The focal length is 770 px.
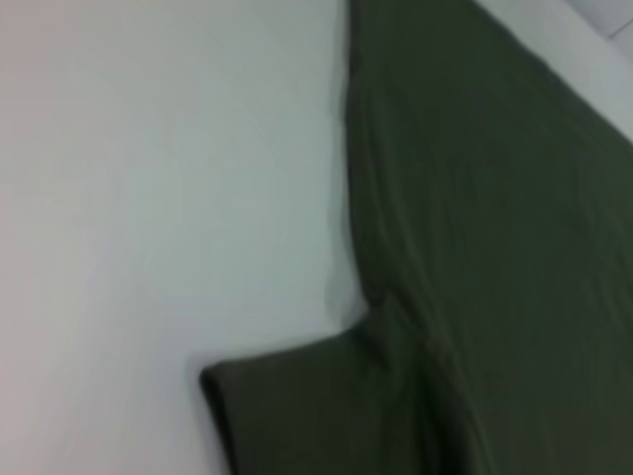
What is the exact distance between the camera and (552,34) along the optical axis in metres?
0.775

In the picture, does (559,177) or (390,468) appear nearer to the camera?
(390,468)

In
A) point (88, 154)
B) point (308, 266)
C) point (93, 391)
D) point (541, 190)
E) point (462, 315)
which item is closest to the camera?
point (93, 391)

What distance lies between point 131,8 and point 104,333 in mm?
151

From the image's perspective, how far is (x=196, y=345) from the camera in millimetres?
233

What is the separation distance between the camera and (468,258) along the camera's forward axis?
1.252 feet

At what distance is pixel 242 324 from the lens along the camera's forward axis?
25.2 centimetres

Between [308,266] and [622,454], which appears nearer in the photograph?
[308,266]

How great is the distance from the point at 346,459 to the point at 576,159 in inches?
16.40

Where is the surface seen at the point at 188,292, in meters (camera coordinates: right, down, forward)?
(-0.040, 0.018, 0.242)

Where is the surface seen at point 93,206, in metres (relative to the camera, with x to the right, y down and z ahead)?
(-0.068, -0.010, 0.236)

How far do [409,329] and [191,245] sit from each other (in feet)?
0.314

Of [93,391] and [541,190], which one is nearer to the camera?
[93,391]

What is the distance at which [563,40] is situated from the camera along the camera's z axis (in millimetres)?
784

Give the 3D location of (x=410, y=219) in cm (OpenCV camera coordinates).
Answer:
(4.4, -0.8, 36.1)

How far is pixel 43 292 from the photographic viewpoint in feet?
0.680

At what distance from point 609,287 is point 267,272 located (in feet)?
0.984

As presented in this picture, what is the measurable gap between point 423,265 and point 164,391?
160 millimetres

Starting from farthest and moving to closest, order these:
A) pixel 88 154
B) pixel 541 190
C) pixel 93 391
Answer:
1. pixel 541 190
2. pixel 88 154
3. pixel 93 391

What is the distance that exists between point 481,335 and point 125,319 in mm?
178

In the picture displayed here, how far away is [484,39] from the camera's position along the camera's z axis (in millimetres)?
604

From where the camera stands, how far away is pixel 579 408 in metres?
0.373

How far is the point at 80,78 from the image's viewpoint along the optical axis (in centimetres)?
26.3
